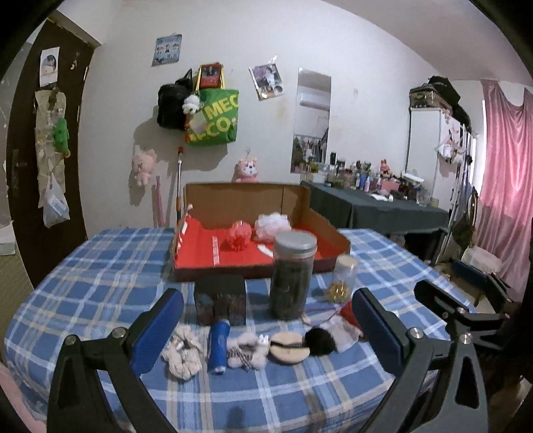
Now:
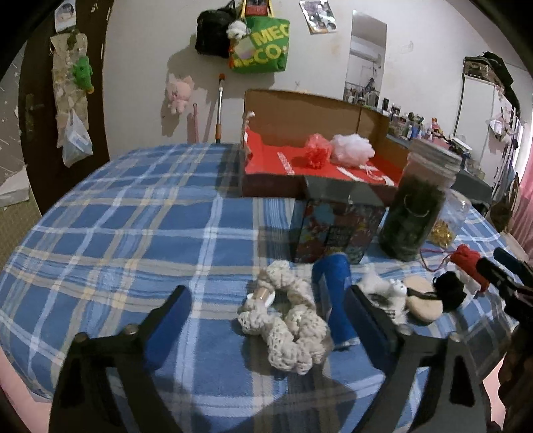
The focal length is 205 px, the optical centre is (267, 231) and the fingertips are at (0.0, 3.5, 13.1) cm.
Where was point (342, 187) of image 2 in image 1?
[214, 282]
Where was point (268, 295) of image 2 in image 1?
[178, 343]
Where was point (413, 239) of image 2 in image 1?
[285, 306]
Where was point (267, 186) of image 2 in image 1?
[192, 274]
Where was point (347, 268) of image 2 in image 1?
[226, 329]
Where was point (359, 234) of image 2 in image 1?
[233, 308]
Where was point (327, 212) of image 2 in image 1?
[207, 298]
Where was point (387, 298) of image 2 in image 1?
[253, 347]
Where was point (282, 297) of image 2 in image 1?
[188, 344]
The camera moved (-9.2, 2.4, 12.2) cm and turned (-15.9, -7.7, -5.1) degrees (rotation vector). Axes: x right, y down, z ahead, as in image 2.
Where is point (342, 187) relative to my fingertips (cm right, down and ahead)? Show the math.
Same point in image 1: (214, 282)
Lens distortion: too large to triangulate
Estimated depth ≈ 15.9 cm
Right of the camera ≈ 6.2 cm
Down from the camera ≈ -3.7 cm
Offset = (right, down, depth) − fingertips = (6.2, -3.7, 15.9) − (0.0, 3.5, 13.1) = (6.2, -7.2, 2.8) cm
Would closing now pinch that exact spot? no
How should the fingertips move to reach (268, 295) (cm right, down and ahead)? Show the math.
Same point in image 1: (178, 343)
Lens distortion: too large to triangulate
Estimated depth ≈ 13.3 cm
Right of the camera ≈ 0.1 cm
Down from the camera ≈ 4.4 cm
Offset = (right, down, depth) − fingertips = (0.1, 4.4, 13.3) − (0.0, 3.5, 13.1) = (0.1, 0.9, 0.2) cm
Would closing now pinch that exact spot? yes
